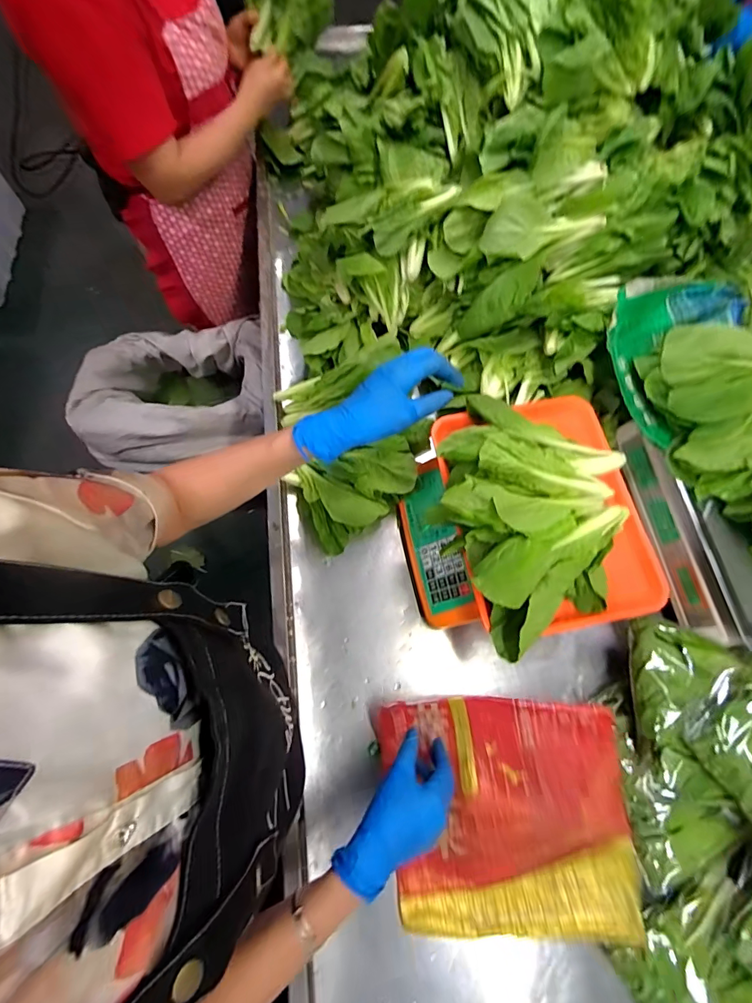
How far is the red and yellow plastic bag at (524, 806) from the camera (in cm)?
51.9
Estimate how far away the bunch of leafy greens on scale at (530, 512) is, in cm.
49.3
